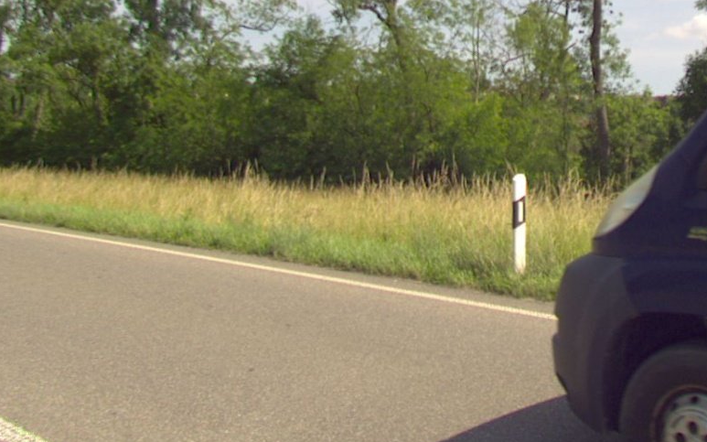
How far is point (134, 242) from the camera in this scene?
40.7 ft

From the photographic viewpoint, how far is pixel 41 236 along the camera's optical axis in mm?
13455

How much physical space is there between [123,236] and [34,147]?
174ft

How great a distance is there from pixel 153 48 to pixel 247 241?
4631 cm

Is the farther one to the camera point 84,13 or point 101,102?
point 101,102

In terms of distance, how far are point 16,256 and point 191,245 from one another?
191 cm

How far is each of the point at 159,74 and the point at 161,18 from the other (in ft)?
19.8

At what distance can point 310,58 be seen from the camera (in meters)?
49.6

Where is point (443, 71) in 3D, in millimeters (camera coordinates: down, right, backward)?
(-6827, 4203, -42744)

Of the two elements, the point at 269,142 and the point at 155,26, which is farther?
the point at 155,26

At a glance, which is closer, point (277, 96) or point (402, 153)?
point (277, 96)

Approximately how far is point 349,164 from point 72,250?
32530mm

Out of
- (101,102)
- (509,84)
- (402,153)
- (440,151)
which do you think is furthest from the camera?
(101,102)

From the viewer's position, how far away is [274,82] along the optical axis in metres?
48.5

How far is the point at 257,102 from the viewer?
47003 mm

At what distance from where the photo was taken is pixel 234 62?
4878cm

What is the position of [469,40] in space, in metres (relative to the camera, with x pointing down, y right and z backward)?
(-8.13, 5.40, -41.89)

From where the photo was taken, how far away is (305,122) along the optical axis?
44.4 metres

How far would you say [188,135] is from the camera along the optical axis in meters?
51.7

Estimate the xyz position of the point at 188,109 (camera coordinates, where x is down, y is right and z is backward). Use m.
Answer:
(-6.08, -8.97, -52.14)

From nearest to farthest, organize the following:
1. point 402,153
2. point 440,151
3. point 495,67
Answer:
point 440,151 < point 402,153 < point 495,67

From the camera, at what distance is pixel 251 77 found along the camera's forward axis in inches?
1905

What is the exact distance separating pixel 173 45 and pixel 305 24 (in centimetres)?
1020
